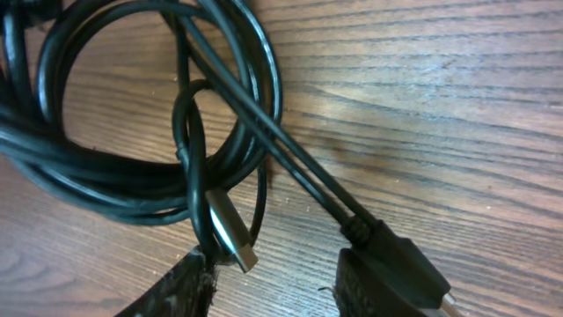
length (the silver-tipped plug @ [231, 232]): 2.7 centimeters
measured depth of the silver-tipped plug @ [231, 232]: 8.5 centimeters
